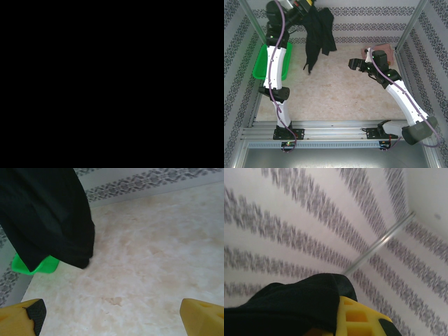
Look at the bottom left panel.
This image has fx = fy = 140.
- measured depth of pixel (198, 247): 373 mm
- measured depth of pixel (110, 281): 465 mm
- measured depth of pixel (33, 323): 82 mm
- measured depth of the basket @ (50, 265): 600 mm
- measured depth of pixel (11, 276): 686 mm
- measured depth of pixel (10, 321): 65 mm
